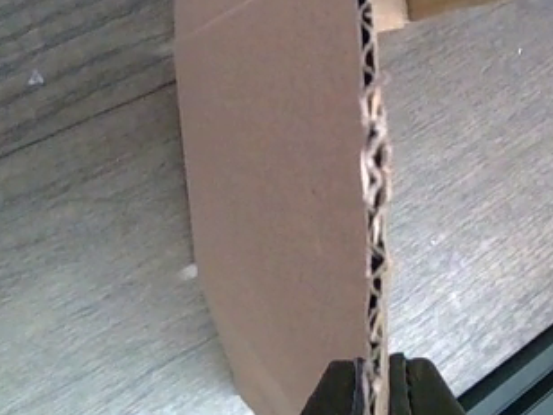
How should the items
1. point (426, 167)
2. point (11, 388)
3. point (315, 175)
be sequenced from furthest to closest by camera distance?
point (426, 167)
point (11, 388)
point (315, 175)

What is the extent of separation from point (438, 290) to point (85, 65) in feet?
0.579

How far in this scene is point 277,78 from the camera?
13.5 cm

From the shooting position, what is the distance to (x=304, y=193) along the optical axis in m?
0.125

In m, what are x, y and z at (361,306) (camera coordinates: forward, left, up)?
(0.100, -0.012, -0.014)

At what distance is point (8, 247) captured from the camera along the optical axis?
10.80 inches

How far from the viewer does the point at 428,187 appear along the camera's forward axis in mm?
316

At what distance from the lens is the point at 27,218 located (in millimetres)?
276

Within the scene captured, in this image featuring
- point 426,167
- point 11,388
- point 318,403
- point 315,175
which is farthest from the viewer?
point 426,167

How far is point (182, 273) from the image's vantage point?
0.288m

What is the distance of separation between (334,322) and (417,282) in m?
0.204

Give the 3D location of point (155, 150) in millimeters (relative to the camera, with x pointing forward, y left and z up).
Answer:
(288, 47, 23)

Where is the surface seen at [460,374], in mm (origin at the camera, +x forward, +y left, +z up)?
(314, -83, -75)

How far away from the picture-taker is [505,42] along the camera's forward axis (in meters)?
0.329

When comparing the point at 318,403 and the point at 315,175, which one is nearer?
the point at 318,403

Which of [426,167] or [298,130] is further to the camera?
[426,167]

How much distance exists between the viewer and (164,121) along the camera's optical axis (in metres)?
0.290

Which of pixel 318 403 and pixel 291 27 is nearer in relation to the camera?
pixel 318 403

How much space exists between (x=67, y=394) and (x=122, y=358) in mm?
22

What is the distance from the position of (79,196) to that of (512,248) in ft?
0.629

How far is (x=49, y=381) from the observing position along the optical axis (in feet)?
0.903

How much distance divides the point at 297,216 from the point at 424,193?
194 mm

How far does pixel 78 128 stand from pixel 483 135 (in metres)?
0.179
